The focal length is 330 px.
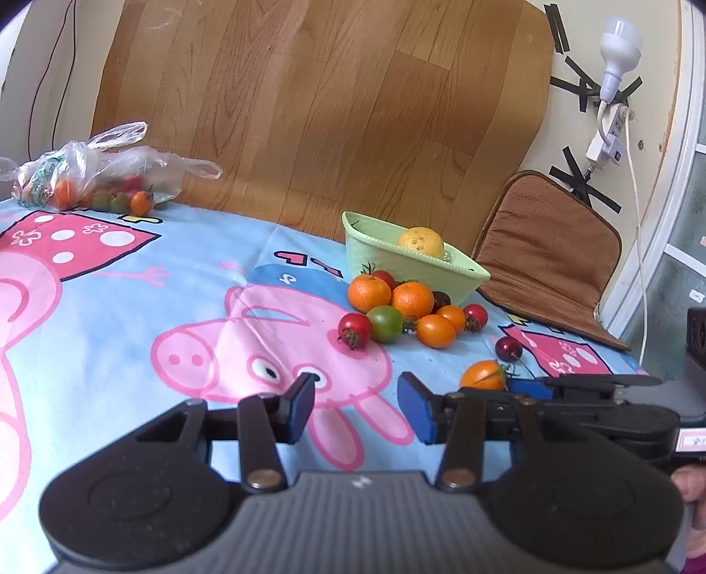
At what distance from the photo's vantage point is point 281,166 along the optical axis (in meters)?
0.468

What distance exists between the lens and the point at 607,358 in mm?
406

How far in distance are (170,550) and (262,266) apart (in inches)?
11.64

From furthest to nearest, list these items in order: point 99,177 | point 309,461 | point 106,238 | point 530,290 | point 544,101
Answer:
point 530,290, point 544,101, point 99,177, point 106,238, point 309,461

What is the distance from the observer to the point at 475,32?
363mm

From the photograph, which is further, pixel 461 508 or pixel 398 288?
pixel 398 288

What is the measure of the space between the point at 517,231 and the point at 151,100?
2.209 feet

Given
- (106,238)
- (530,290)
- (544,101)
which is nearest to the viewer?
(106,238)

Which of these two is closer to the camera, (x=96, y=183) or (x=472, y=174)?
(x=96, y=183)

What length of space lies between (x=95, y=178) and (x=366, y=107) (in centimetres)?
38.7

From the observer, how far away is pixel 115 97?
0.360 meters

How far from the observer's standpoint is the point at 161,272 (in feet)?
0.774

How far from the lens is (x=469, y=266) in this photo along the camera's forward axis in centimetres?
41.4

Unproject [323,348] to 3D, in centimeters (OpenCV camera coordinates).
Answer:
(-2.6, 3.0, 22.6)

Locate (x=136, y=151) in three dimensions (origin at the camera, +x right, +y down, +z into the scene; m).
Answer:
(-0.282, -0.192, 0.309)

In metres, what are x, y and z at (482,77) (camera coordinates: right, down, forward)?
(0.188, -0.351, 0.396)

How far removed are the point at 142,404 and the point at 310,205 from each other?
42.7 cm

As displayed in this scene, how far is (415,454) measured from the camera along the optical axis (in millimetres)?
164

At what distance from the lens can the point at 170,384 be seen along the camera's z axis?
0.485 feet

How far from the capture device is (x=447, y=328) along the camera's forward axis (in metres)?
0.268

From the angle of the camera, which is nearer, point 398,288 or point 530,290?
point 398,288

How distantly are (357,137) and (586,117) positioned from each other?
1.487ft

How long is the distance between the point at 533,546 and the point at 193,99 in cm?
58.7
